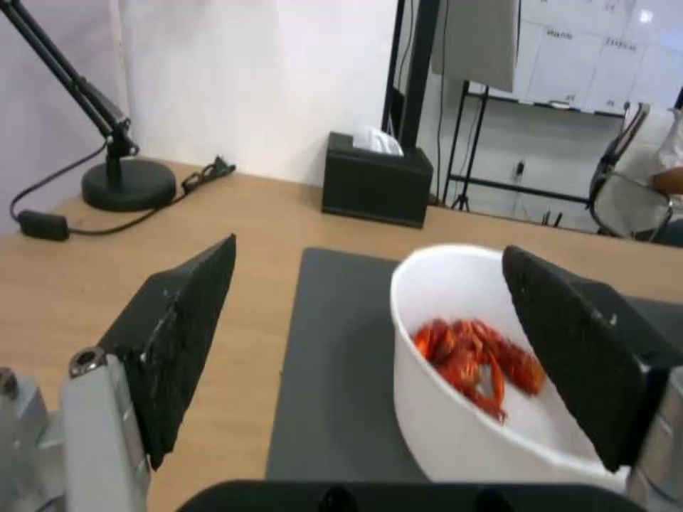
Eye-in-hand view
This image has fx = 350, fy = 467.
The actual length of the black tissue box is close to 20 centimetres.
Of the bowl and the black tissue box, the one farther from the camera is the black tissue box.
